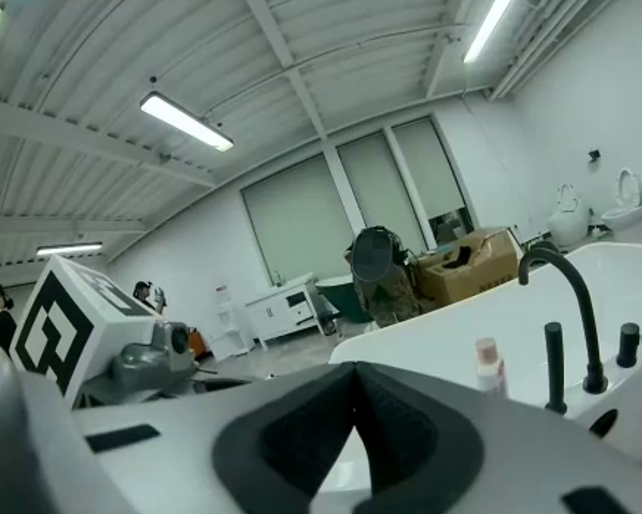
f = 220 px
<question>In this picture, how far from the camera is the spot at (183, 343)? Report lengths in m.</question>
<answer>~0.14 m</answer>
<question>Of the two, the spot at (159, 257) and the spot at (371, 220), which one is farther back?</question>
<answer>The spot at (159, 257)</answer>
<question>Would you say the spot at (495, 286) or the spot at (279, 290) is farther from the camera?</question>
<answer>The spot at (279, 290)</answer>
